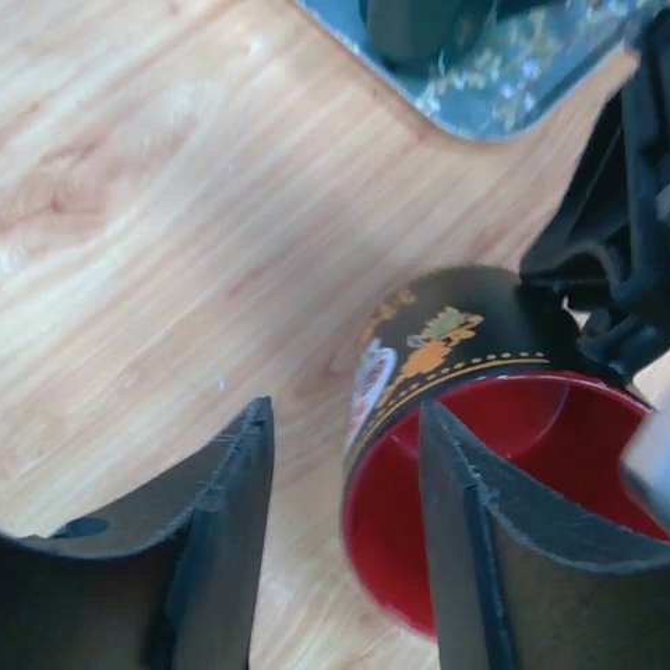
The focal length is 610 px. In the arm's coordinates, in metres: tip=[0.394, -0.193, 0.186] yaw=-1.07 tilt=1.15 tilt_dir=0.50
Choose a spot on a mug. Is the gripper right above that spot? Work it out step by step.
Mug: pixel (469, 338)
Going straight down, the gripper lands at: (345, 429)
Offset right in the picture ≈ 0.038 m
Offset up in the picture ≈ 0.027 m
Picture right, in the arm's axes = (cos(yaw), sin(yaw)) = (cos(-1.07), sin(-1.07)) = (0.480, -0.877)
Picture up, in the arm's axes = (-sin(yaw), cos(yaw)) = (0.877, 0.480)
Move = offset right × picture right + offset up × picture up = 0.038 × (0.480, -0.877) + 0.027 × (0.877, 0.480) = (0.042, -0.020) m
New position = tip + move = (0.394, -0.193) + (0.042, -0.020) = (0.436, -0.213) m
Length of the move = √(0.042² + (-0.020)²) = 0.047 m
Lined up (within 0.02 m)? 0.047 ≥ 0.02, so no
